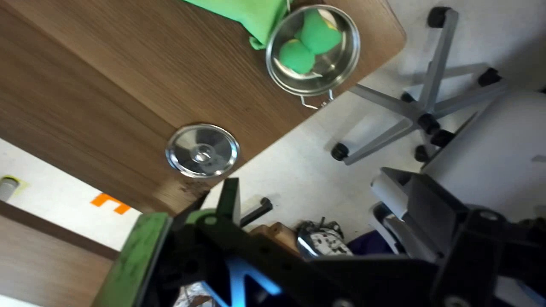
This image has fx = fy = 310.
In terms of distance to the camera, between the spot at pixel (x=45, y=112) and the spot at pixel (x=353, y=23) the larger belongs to the spot at pixel (x=45, y=112).
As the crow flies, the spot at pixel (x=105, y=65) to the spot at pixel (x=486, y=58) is 125.3 centimetres.
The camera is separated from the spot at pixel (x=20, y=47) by 32.6 centimetres.
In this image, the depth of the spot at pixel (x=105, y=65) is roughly 34.5 centimetres.
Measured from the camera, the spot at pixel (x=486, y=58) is 112.6 centimetres away.
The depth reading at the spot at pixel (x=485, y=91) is 110.4 centimetres.
